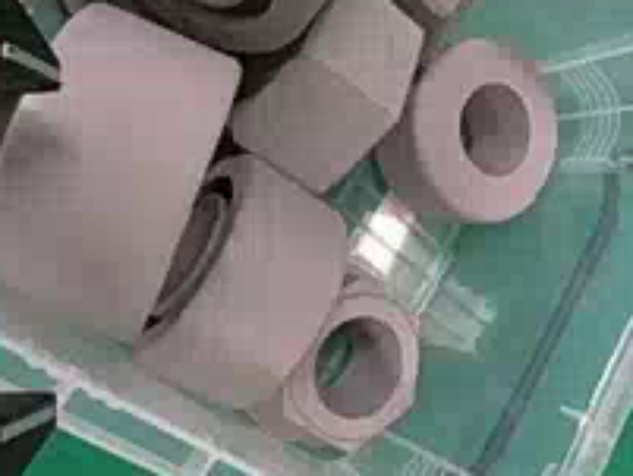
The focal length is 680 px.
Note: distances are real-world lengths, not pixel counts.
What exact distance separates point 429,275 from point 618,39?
0.165 metres

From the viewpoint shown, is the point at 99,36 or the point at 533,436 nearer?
the point at 99,36

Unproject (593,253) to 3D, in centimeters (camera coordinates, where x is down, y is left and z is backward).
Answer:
(0.8, -13.8, -33.2)

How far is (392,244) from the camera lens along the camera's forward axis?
39.5 centimetres

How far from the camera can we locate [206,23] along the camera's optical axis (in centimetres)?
25.3

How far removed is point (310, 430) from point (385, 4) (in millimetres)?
194

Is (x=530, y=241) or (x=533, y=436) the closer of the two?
(x=533, y=436)

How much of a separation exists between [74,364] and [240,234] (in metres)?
0.085

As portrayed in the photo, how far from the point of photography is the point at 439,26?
306 mm

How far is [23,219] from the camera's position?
0.667ft

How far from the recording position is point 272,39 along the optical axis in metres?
0.247

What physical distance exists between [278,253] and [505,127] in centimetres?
17.9

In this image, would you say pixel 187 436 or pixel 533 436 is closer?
pixel 187 436

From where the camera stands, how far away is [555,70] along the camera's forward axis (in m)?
0.369

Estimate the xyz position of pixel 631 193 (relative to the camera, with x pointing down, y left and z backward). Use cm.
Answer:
(-2.2, -15.9, -33.5)

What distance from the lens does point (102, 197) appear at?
202 millimetres

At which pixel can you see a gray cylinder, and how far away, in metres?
(114, 165), 0.202 metres

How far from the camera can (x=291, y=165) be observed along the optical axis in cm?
29.7
